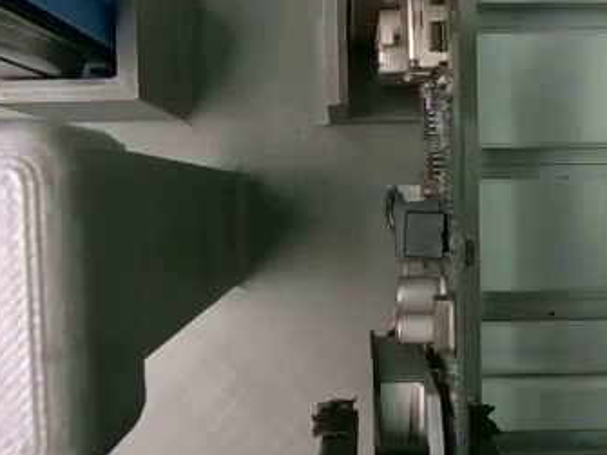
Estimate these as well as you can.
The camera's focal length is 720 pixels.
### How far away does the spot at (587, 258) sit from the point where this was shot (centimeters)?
19 cm

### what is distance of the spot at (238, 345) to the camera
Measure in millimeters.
197 mm

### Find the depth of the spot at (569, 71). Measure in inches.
7 in

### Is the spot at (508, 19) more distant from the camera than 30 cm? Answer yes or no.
no

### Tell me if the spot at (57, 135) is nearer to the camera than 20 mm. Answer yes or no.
no

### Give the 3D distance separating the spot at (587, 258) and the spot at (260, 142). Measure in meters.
0.10 m

